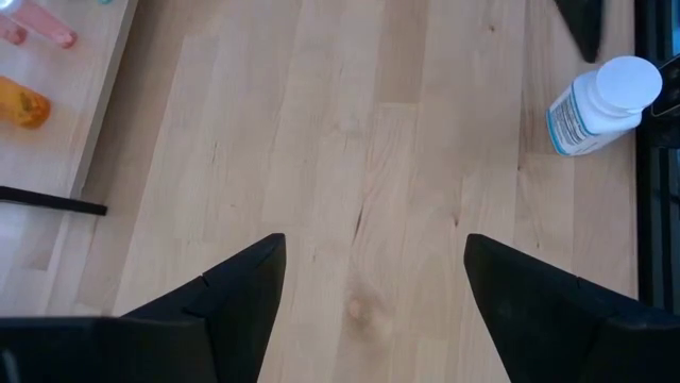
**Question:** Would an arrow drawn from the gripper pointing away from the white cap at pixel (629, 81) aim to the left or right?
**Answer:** left

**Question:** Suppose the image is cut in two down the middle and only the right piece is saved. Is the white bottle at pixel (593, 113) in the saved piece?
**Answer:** yes

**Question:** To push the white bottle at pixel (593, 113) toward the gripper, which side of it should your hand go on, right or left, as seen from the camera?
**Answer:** right

